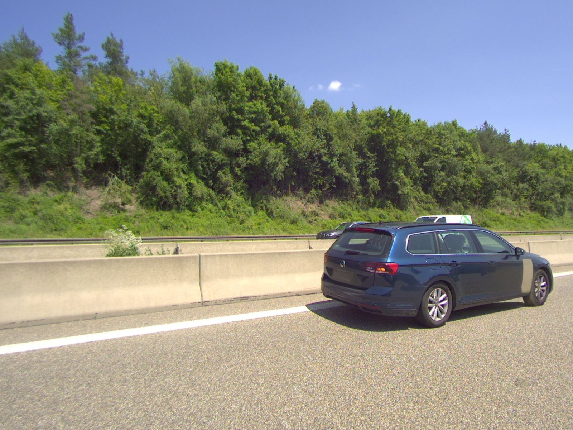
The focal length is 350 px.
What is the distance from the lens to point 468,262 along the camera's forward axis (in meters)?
5.22

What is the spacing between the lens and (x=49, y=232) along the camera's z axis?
24.6 meters

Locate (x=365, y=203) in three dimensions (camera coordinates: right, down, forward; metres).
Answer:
(10.48, -1.41, 46.21)

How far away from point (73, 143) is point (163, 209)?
9.86 m

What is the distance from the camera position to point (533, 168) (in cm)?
6599

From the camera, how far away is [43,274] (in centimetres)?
506

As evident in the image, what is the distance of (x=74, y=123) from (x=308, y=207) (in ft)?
79.5

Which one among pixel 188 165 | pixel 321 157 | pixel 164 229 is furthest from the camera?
pixel 321 157

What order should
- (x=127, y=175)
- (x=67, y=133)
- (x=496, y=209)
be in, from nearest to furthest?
1. (x=67, y=133)
2. (x=127, y=175)
3. (x=496, y=209)

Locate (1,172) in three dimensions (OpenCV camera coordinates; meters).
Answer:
(-21.67, -3.11, 27.70)

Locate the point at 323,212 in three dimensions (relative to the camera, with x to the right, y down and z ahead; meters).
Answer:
(4.28, -0.29, 40.87)

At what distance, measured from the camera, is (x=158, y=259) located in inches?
229

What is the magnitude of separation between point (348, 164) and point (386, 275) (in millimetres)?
41215

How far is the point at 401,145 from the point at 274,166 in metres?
24.2

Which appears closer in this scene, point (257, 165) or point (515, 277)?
point (515, 277)

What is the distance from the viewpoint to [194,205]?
3394 centimetres

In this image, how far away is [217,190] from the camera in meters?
37.8

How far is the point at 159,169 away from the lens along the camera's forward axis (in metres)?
32.9

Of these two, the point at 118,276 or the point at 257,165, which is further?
the point at 257,165

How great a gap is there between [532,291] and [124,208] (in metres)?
30.8

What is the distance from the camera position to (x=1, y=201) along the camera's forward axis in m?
26.5

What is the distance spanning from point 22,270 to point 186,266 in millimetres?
2200

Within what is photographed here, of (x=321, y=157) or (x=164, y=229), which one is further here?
(x=321, y=157)
